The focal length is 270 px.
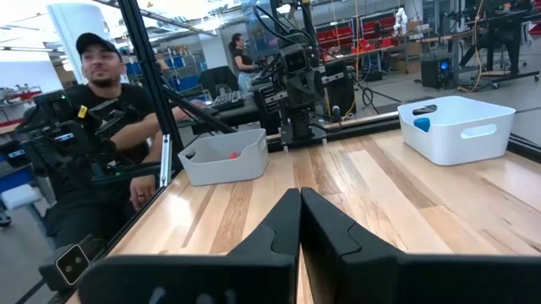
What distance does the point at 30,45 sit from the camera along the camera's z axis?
3.749 meters

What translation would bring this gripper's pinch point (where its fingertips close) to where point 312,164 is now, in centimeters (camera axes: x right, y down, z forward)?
(7.3, 0.4, 53.1)

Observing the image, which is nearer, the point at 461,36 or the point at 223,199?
the point at 223,199

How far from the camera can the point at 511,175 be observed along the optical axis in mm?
432

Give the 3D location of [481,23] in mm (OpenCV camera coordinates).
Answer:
(2670, -1716, 3557)

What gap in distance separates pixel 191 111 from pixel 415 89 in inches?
153.75

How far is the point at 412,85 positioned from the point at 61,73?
17.057 feet

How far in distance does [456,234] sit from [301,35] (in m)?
0.483

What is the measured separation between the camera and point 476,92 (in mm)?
3627

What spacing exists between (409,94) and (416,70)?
0.520 metres

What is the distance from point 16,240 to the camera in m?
2.119

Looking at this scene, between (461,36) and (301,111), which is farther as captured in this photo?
(461,36)

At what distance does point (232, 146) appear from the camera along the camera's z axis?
0.743 m

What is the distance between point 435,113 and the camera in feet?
2.134

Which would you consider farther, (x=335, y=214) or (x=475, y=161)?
(x=475, y=161)

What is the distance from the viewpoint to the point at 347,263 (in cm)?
5.6

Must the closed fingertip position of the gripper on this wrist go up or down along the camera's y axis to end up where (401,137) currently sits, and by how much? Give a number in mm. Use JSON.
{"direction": "up", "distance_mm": 62}

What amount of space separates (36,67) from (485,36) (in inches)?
242.41

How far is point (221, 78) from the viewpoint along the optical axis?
335.5 centimetres

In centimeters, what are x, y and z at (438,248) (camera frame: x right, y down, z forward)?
(19.1, 11.1, 32.3)

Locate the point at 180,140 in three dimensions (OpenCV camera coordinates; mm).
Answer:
(-266, -39, 764)

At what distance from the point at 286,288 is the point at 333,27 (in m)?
4.186

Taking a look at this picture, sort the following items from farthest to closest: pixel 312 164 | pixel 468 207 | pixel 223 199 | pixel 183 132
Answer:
pixel 183 132 → pixel 312 164 → pixel 223 199 → pixel 468 207

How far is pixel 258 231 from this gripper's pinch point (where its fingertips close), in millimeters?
42

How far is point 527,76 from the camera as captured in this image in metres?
3.721

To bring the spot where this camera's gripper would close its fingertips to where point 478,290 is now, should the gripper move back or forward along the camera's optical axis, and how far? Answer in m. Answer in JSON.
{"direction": "back", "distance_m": 0.072}

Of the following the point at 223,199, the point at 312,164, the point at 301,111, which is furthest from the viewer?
the point at 301,111
